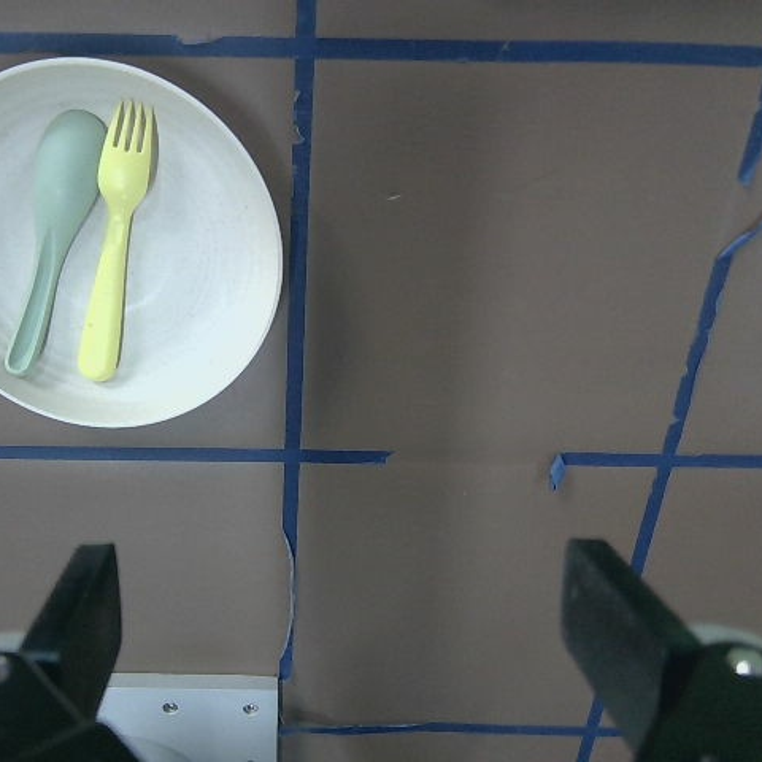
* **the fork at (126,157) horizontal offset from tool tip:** Left by 10 centimetres.
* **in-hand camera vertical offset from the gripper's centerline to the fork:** Up by 10 centimetres.
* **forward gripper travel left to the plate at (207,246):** 27 centimetres.
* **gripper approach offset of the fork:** 24 centimetres.
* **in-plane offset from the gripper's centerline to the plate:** Left by 6 centimetres, up by 6 centimetres.
